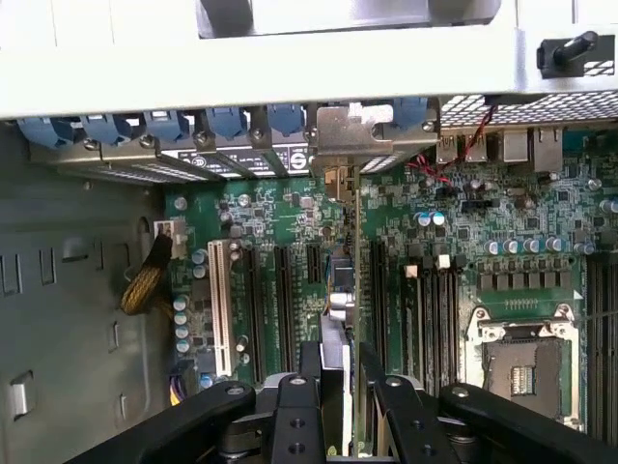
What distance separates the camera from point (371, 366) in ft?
0.399

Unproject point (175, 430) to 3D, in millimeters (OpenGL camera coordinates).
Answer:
(-29, -42, -82)

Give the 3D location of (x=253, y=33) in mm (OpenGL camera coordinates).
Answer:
(-37, 138, -257)

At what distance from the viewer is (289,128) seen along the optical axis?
12.8 centimetres

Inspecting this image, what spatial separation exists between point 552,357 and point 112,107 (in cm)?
28.6

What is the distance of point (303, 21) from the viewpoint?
255mm

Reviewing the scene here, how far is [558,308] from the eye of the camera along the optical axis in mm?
249

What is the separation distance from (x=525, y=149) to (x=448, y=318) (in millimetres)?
113

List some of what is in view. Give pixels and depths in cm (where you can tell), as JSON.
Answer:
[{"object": "blue slot clips", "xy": [223, 124], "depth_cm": 12.5}, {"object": "gpu", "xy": [356, 280]}, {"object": "green motherboard", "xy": [270, 212], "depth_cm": 24.8}, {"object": "open CPU socket", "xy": [518, 358], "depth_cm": 25.0}]

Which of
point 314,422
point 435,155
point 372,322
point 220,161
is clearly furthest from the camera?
point 372,322

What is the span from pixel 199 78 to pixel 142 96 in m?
0.015

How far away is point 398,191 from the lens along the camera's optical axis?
246mm

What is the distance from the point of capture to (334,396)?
124 millimetres

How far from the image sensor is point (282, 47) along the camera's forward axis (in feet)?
0.306

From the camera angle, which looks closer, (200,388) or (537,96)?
(537,96)

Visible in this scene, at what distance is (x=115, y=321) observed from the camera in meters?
0.195

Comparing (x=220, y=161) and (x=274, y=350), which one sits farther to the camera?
(x=274, y=350)

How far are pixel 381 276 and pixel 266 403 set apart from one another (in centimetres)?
15.7
